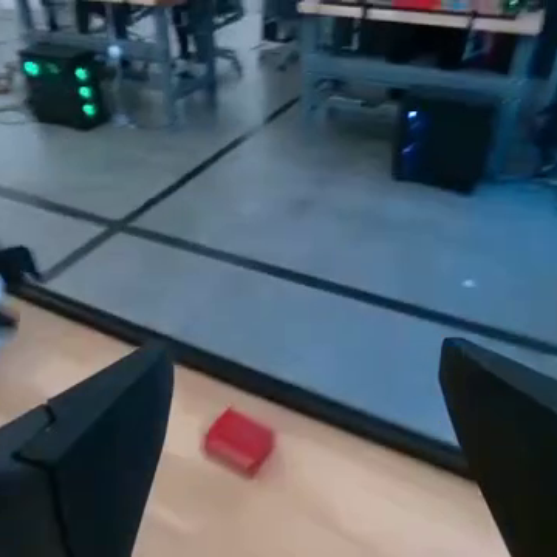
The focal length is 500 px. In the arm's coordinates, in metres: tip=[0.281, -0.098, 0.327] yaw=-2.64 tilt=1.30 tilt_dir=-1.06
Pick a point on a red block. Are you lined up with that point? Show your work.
Red block: pixel (239, 443)
Where the gripper would land, going straight down: below the picture
Error right in the picture ≈ -0.044 m
Error up in the picture ≈ 0.208 m
Picture right, in the arm's axes = (cos(yaw), sin(yaw)) = (cos(-2.64), sin(-2.64)) = (-0.877, -0.481)
Picture up, in the arm's axes = (-sin(yaw), cos(yaw)) = (0.481, -0.877)
Move = error right × picture right + error up × picture up = -0.044 × (-0.877, -0.481) + 0.208 × (0.481, -0.877) = (0.139, -0.161) m
New position = tip + move = (0.281, -0.098) + (0.139, -0.161) = (0.420, -0.259) m
Length of the move = √(0.139² + (-0.161)²) = 0.213 m
Lined up (within 0.02 m)? 0.213 ≥ 0.02, so no
